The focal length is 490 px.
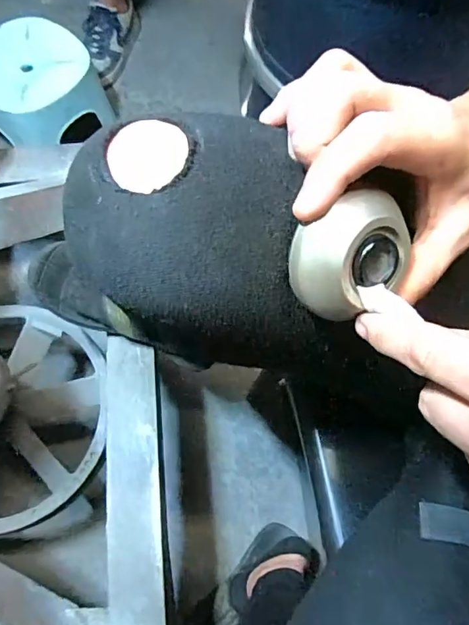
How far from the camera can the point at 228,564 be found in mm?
773

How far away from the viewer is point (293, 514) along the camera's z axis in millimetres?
810

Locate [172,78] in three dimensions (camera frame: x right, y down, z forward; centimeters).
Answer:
(-15.4, -56.6, 120.5)

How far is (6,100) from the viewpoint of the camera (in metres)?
0.88

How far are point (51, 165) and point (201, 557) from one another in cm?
65.4

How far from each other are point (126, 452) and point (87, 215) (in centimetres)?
41.5

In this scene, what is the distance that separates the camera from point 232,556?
30.72 inches

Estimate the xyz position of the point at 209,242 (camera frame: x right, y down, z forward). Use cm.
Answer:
(-1.1, -2.9, 20.8)

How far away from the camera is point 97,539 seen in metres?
0.78

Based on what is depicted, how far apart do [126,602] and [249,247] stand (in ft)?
1.53

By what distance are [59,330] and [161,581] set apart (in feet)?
1.23

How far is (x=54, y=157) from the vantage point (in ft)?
2.40

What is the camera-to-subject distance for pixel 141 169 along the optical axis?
0.21 m

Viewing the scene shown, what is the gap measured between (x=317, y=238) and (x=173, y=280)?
6.8 cm

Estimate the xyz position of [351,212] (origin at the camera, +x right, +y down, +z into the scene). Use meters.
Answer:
(0.052, -0.044, 0.220)

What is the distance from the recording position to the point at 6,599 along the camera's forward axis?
1.540 ft

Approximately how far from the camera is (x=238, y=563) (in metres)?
0.77

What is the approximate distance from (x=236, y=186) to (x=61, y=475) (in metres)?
0.55
